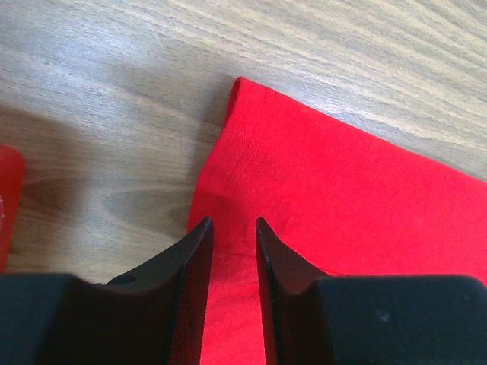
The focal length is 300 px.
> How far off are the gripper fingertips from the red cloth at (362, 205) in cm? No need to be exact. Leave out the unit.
9
